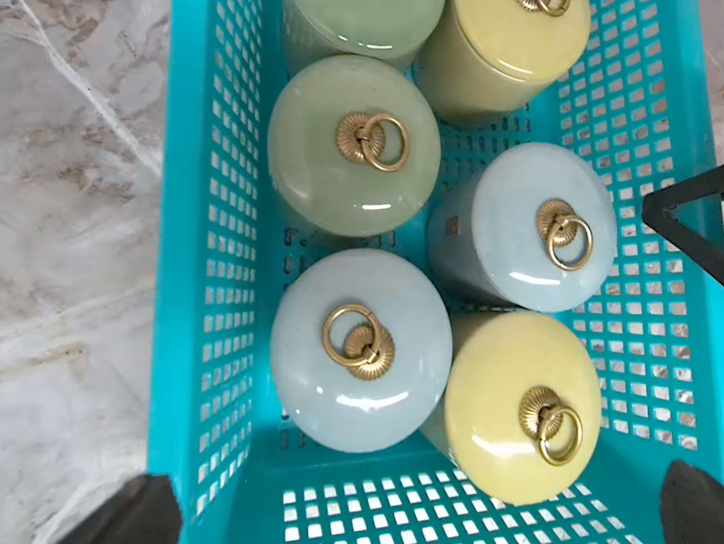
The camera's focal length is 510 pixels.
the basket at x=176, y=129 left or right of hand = left
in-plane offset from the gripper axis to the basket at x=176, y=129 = 90 millimeters to the left / 28 millimeters up
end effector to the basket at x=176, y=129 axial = 117 millimeters
